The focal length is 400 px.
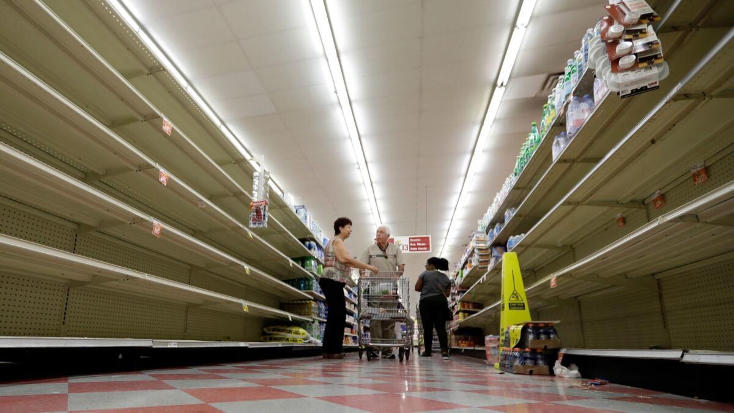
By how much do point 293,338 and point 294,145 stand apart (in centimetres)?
365

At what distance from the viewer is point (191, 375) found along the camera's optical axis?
2.33 meters

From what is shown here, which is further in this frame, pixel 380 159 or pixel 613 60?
pixel 380 159

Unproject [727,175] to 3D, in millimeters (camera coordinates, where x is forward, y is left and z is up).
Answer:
(2092, -1874, 159)

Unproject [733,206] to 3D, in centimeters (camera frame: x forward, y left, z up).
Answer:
(141, -128, 0)

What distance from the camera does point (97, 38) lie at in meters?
2.54

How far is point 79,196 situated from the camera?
7.18ft

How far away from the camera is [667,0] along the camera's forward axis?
5.90ft

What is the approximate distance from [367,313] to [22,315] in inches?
129

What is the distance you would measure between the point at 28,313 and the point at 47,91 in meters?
1.48

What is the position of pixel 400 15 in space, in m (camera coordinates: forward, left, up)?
(4.61, -0.38, 2.19)

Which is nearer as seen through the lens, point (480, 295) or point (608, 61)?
point (608, 61)

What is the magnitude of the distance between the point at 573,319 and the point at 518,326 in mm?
1393

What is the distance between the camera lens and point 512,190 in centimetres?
439

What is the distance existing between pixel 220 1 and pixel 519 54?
3.68 m

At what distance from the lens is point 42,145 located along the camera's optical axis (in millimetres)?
2586

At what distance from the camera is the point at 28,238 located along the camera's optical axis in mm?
2510

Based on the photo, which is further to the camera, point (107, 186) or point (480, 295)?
point (480, 295)

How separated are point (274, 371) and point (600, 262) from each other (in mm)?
2275

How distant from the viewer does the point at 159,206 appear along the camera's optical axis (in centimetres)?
361

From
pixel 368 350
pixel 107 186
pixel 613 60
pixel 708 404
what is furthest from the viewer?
pixel 368 350

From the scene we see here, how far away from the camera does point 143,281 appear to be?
2570mm

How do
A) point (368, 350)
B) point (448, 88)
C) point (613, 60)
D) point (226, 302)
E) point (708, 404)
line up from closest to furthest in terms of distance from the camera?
point (708, 404) → point (613, 60) → point (226, 302) → point (368, 350) → point (448, 88)
